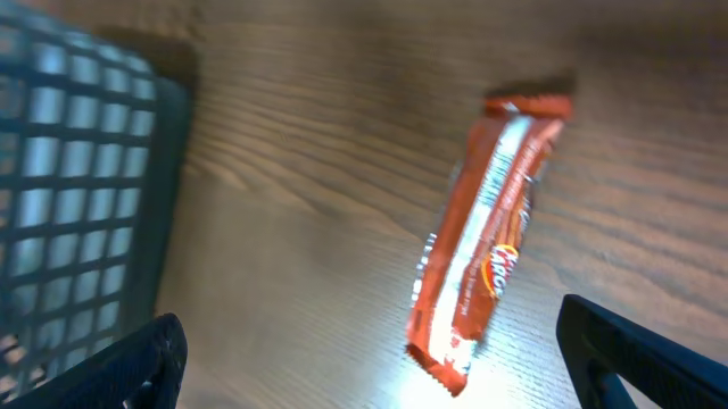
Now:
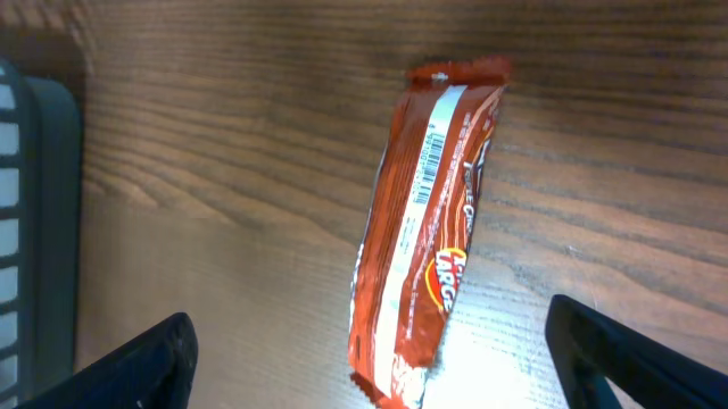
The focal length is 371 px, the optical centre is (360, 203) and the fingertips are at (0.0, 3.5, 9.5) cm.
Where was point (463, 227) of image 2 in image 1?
[518, 229]
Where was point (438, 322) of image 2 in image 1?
[489, 304]
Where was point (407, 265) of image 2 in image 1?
[470, 254]
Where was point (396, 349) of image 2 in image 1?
[453, 322]
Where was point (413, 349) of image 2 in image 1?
[467, 324]
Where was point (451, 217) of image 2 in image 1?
[510, 219]
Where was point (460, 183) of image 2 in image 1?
[520, 193]
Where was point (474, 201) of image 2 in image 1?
[530, 209]
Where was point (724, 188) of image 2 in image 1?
out of view
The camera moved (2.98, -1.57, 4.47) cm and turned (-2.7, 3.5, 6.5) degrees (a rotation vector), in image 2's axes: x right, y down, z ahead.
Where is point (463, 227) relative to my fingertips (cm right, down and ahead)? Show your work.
In image 1: (518, 229)
Lens distortion: small
Without the rotation = (518, 229) rotated by (2.7, -3.5, -6.5) degrees = (493, 195)
Shift in y = 195 − 227 = -32 px
Pixels from centre = 195 − 203 = -8 px
Depth = (focal length × move down − pixels from centre × move ahead) / shift = (371 × (-1.57) − (-8) × 4.47) / (-32) = (-582.47 − (-35.76)) / (-32) = -546.71 / (-32) = 17.1 cm
Right of the camera = (x − centre x) × depth / focal length = (463 − 360) × 17.1 / 371 = 4.7 cm
Down from the camera = (y − centre y) × depth / focal length = (227 − 203) × 17.1 / 371 = 1.1 cm
From the fingertips = (right, down, depth) − fingertips = (4.7, 1.1, 17.1) − (0.0, 3.5, 9.5) = (4.7, -2.4, 7.6) cm
Between the fingers? no
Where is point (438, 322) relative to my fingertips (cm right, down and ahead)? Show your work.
In image 1: (489, 304)
Lens distortion: small
Without the rotation = (489, 304) rotated by (2.7, -3.5, -6.5) degrees = (472, 270)
Shift in y = 270 − 322 = -52 px
Pixels from centre = 270 − 203 = 67 px
Depth = (focal length × move down − pixels from centre × move ahead) / shift = (371 × (-1.57) − 67 × 4.47) / (-52) = (-582.47 − 299.49) / (-52) = -881.96 / (-52) = 17.0 cm
Right of the camera = (x − centre x) × depth / focal length = (438 − 360) × 17.0 / 371 = 3.6 cm
Down from the camera = (y − centre y) × depth / focal length = (322 − 203) × 17.0 / 371 = 5.5 cm
From the fingertips = (right, down, depth) − fingertips = (3.6, 5.5, 17.0) − (0.0, 3.5, 9.5) = (3.6, 2.0, 7.5) cm
Between the fingers? no
